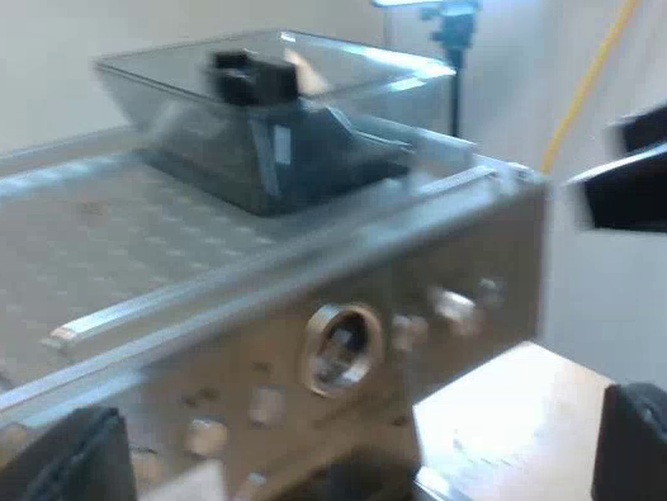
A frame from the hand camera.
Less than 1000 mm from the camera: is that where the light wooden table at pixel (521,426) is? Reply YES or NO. YES
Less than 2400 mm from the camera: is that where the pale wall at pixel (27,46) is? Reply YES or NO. YES
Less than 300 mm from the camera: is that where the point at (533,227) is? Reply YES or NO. NO
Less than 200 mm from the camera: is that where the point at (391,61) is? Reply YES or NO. NO
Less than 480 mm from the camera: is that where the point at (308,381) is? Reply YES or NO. YES
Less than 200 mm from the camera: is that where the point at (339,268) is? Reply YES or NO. NO
